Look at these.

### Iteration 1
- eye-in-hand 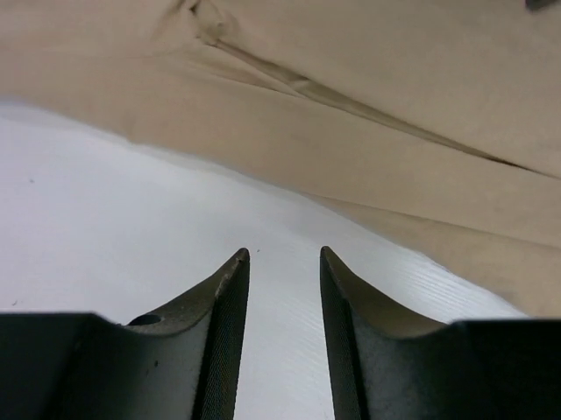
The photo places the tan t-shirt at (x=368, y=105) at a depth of 25.4 cm.
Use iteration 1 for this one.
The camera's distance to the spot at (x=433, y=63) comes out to 24.2 cm.
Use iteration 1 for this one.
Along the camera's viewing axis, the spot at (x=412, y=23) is 24.2 cm out.

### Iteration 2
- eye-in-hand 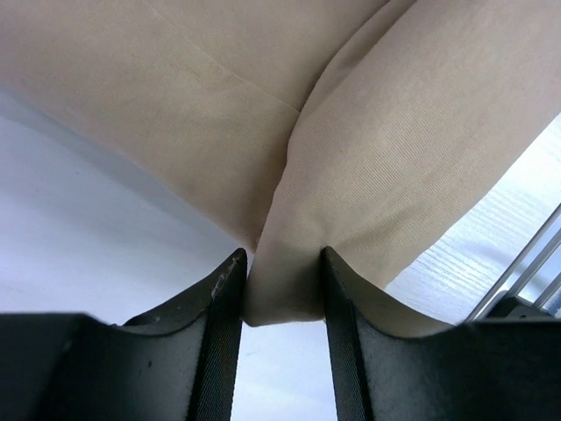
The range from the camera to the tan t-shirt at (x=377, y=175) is 14.6 cm.

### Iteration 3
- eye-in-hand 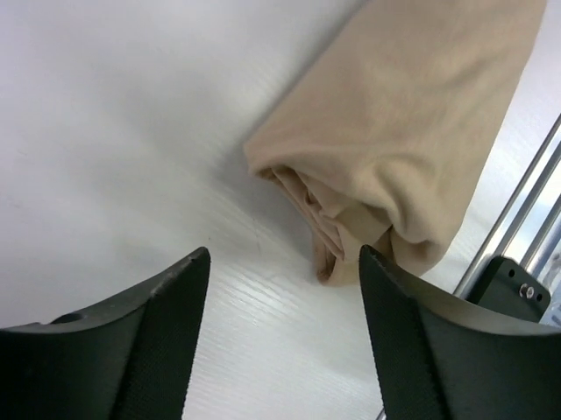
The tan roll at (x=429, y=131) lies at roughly 16.3 cm from the camera.
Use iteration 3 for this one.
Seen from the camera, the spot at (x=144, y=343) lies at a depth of 8.3 cm.

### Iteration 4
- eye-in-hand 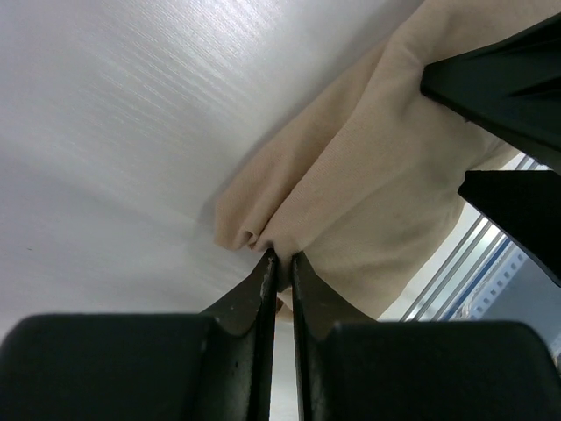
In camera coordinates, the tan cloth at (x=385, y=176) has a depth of 15.4 cm.
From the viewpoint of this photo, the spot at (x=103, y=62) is 11.1 cm away.
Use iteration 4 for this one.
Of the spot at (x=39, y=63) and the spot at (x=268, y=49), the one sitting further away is the spot at (x=268, y=49).
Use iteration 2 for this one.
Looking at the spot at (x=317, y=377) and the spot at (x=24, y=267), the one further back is the spot at (x=317, y=377).
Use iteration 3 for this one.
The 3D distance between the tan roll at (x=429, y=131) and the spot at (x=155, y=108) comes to 14.2 cm.
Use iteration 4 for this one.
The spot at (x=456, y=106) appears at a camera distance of 13.0 cm.
